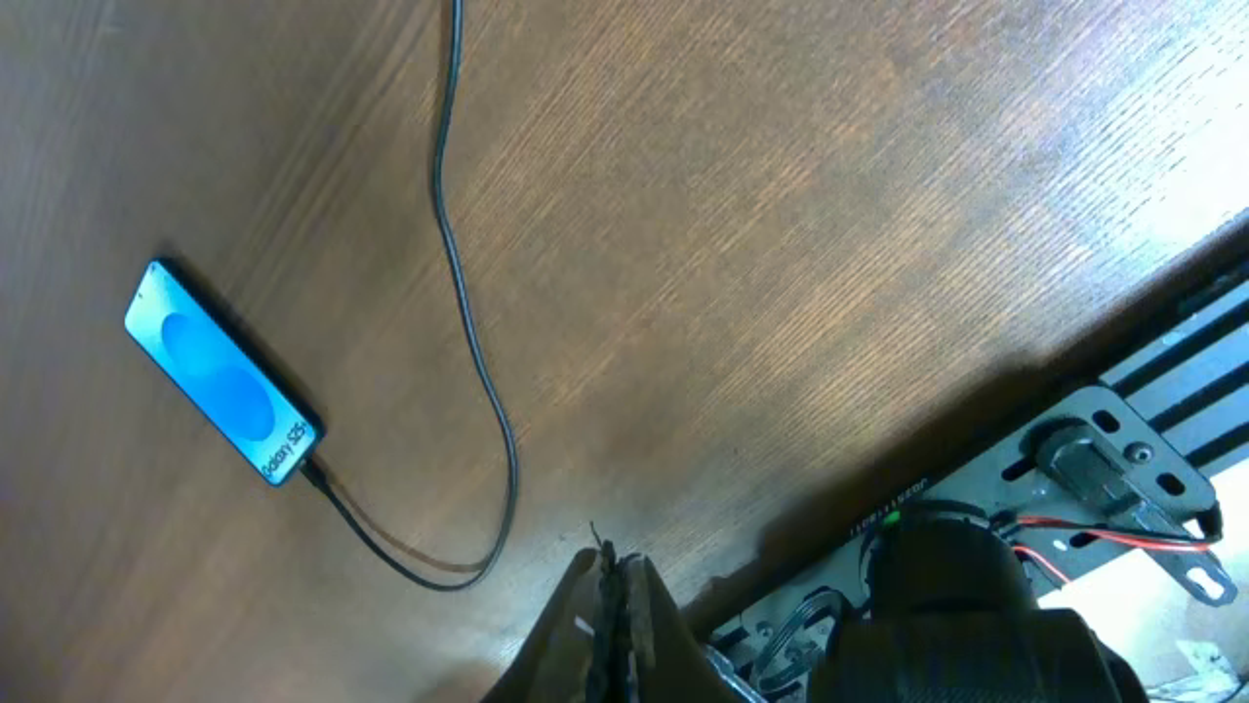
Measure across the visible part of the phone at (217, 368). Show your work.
Actual span ≈ 15.9 cm
Endpoints: (139, 284), (301, 458)
Span in the image = √((301 - 139)² + (458 - 284)²) = 238 px
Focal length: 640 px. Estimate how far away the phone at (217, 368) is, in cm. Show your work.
Distance from the camera = focal length × actual span / span in the image = 640 × 15.9 / 238 = 42.8 cm
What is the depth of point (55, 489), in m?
0.542
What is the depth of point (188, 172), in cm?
38.6
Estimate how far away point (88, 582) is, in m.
0.574
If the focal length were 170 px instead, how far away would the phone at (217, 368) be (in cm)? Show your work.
Distance from the camera = focal length × actual span / span in the image = 170 × 15.9 / 238 = 11.4 cm
